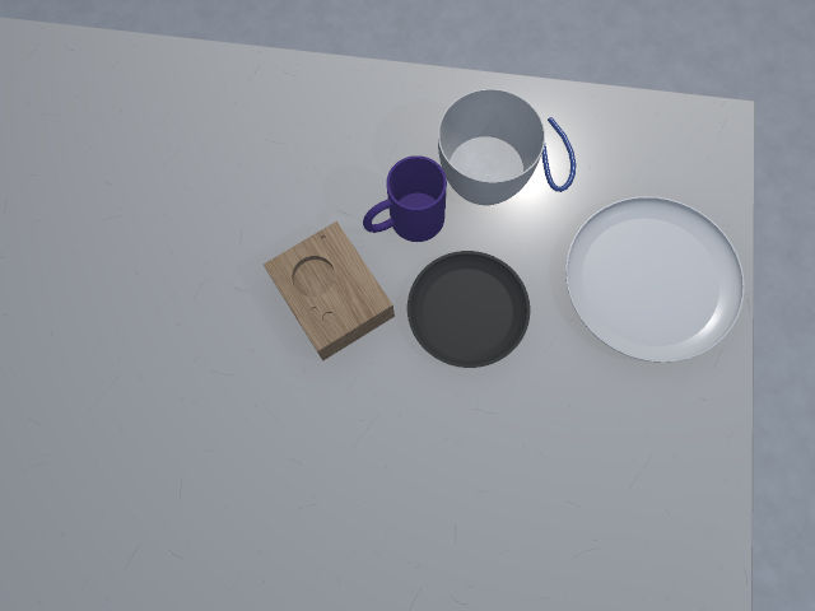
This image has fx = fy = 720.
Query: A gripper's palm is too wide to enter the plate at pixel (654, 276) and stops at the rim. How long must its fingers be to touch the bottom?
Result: 0.016 m
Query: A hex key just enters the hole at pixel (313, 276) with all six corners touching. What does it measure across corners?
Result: 0.049 m
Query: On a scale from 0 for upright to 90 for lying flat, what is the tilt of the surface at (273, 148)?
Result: 90°
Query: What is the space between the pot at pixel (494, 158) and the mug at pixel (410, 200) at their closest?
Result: 0.010 m
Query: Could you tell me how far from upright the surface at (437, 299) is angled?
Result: 90°
